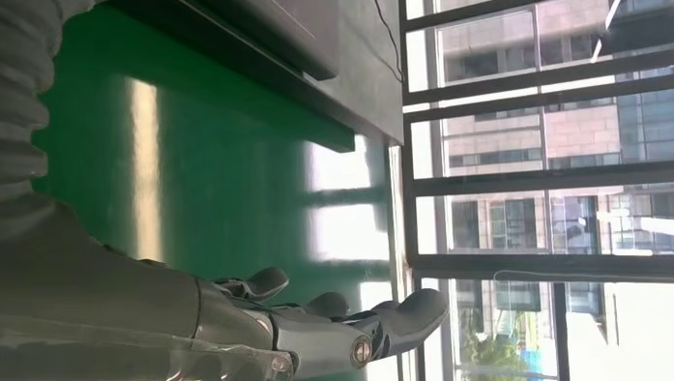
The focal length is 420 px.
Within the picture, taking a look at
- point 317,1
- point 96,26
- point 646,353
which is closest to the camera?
point 96,26

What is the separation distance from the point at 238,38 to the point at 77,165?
0.474 ft

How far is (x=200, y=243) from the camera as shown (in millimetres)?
336

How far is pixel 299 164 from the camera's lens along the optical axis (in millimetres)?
472

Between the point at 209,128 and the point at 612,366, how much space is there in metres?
2.617

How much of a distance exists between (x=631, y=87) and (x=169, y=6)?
247.5 cm

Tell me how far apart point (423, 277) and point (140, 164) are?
2424 millimetres

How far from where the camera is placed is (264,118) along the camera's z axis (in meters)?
0.415

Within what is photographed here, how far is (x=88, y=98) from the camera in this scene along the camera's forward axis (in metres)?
0.252

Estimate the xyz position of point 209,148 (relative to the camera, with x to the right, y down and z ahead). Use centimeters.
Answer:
(-10.6, -3.5, 34.5)

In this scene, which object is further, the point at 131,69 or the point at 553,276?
the point at 553,276

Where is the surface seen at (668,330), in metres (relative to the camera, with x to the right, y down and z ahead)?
(1.680, 0.708, 2.096)

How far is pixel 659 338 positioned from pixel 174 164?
8.661 feet

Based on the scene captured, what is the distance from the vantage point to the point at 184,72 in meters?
0.321

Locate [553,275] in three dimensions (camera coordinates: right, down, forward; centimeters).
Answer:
(119.2, 46.6, 228.6)

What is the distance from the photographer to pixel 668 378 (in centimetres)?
207.8

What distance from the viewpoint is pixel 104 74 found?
262mm

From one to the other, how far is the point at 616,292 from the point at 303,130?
2.398m

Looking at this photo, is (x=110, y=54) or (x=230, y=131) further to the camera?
(x=230, y=131)

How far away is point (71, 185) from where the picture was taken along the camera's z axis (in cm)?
24.2

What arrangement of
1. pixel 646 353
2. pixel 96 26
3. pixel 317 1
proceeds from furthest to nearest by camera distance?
pixel 646 353 → pixel 317 1 → pixel 96 26

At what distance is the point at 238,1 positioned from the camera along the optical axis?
0.916 ft

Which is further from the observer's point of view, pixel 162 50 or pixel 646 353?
pixel 646 353
